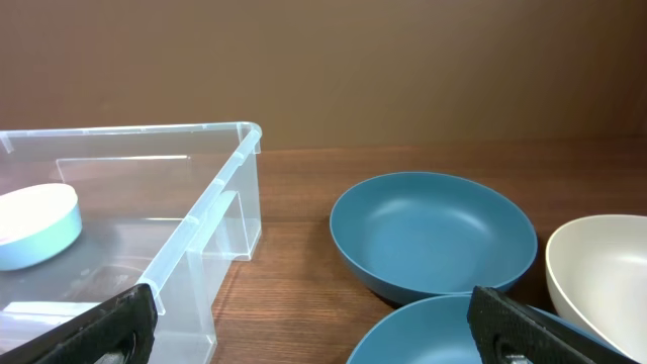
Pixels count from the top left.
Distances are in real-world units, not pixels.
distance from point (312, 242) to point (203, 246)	6.7 in
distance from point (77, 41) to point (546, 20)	30.1 in
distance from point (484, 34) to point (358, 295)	17.8 in
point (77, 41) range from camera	21.7 in
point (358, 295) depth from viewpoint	12.5 in
